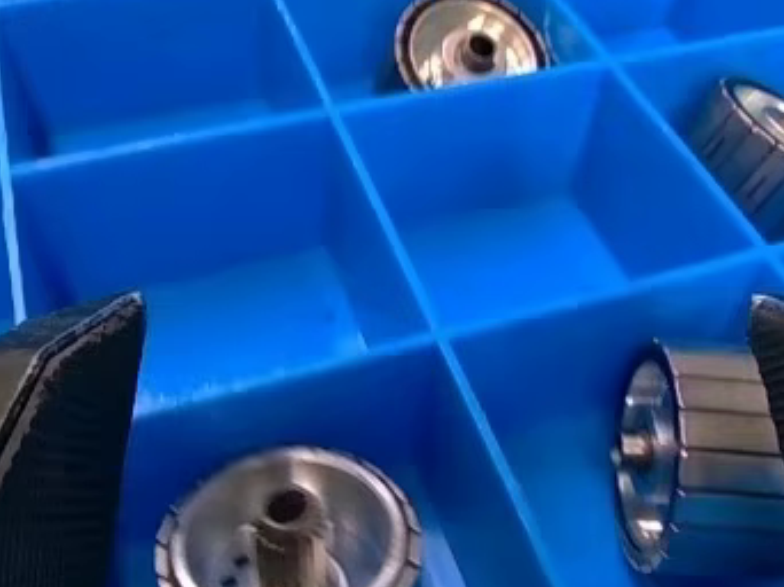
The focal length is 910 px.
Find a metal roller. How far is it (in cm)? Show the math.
Location: (707, 507)
Opposite edges: (706, 351), (706, 574)
Size in the image = 574 - 351 = 223 px
True size ≈ 3.0 cm
Distance = focal length * true size / size in the image = 910 * 3.0 / 223 = 12.2 cm
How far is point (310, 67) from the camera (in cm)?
16.4
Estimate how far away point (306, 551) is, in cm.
11.2
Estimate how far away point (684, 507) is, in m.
0.119
